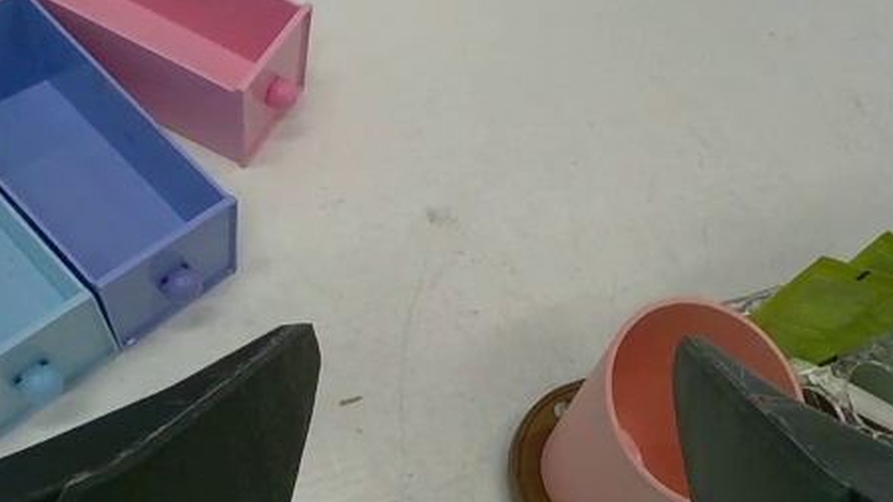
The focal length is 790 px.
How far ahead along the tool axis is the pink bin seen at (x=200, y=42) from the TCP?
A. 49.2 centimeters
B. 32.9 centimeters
B.
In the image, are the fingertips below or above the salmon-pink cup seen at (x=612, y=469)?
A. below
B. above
B.
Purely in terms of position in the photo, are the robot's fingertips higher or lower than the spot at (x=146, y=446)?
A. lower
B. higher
B.
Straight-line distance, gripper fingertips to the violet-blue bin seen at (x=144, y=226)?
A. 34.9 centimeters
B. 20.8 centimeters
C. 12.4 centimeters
A.
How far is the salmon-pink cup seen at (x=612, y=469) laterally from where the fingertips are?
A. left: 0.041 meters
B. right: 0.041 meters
B.
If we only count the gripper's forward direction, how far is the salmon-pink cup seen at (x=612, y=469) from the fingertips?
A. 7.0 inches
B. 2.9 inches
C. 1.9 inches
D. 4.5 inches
C.
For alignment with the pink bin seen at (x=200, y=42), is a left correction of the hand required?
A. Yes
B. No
A.
